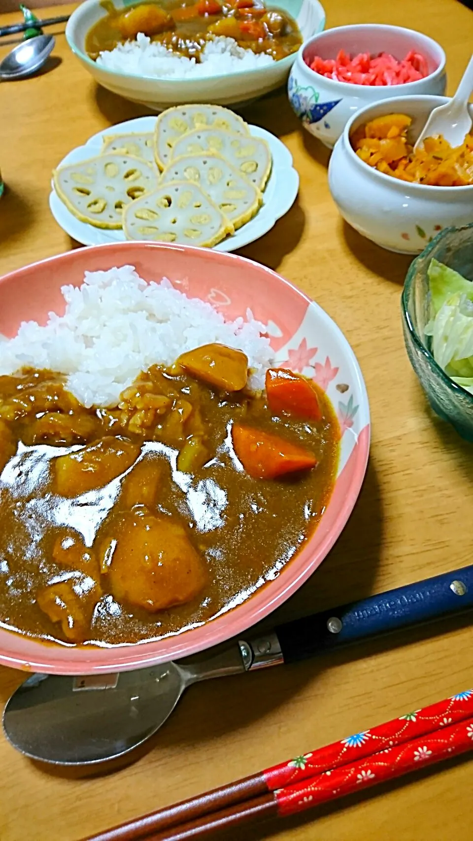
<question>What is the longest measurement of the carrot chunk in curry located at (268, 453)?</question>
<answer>4.2 cm</answer>
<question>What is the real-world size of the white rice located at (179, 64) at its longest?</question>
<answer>13.9 cm</answer>
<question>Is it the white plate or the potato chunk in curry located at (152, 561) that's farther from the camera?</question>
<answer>the white plate</answer>
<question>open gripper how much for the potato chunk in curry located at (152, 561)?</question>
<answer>4.5 cm</answer>
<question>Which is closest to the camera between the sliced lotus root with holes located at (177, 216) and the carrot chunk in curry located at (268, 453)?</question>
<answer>the carrot chunk in curry</answer>
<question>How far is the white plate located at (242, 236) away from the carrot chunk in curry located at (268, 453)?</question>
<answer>16.7 cm</answer>
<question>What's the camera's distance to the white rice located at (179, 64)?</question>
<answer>61.1 cm</answer>
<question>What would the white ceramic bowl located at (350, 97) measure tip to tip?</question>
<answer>11.0 cm</answer>
